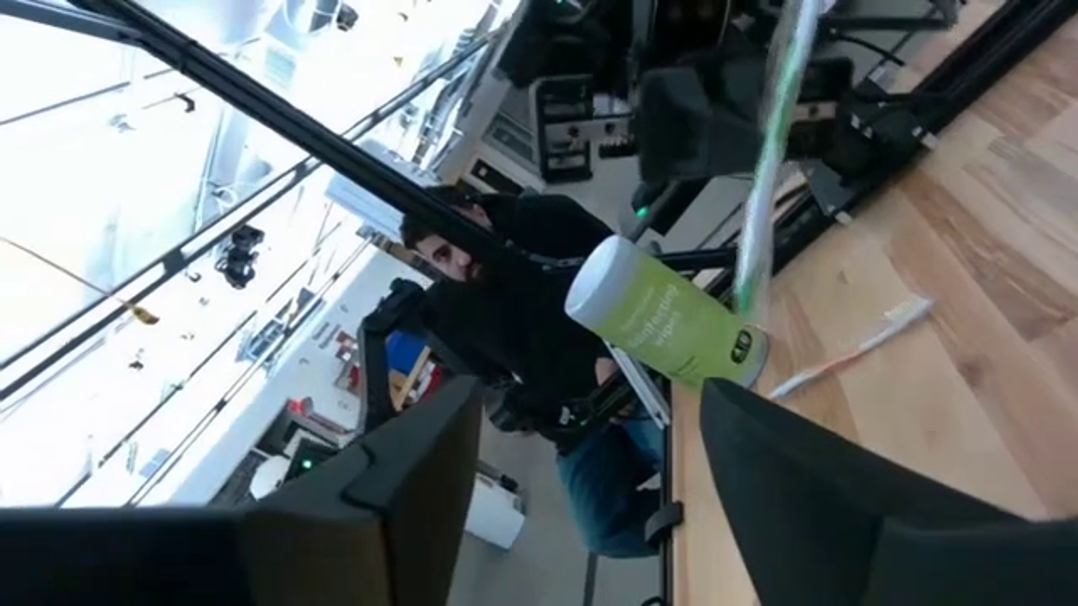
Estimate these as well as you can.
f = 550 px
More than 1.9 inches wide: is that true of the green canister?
Yes.
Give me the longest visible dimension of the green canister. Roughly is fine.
9 inches end to end.
